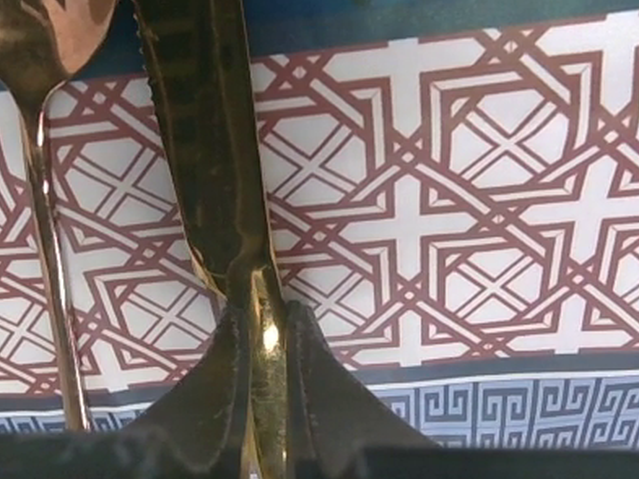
At which pixel can you see a gold knife, and how far away, in millimetres? It may not be in the frame, in which case answer "n/a".
(187,56), 106 mm
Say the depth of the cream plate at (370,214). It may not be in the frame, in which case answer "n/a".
n/a
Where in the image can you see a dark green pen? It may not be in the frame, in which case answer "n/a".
n/a
